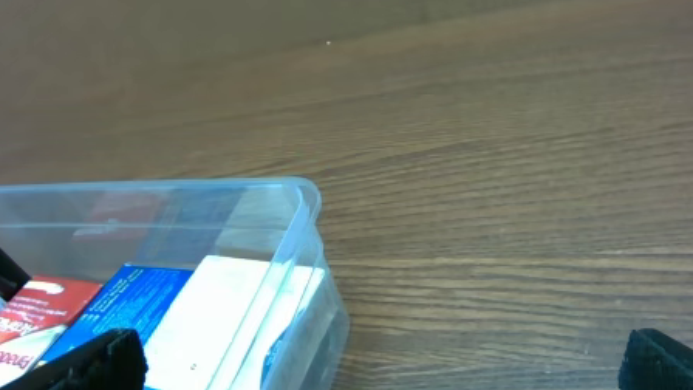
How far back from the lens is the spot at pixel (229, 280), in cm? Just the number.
28.6
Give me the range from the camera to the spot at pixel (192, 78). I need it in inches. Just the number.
26.4
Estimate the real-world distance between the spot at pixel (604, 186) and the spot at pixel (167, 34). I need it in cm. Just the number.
59.8
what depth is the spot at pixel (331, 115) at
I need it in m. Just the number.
0.488
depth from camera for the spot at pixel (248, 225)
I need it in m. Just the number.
0.285
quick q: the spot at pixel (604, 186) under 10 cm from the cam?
no
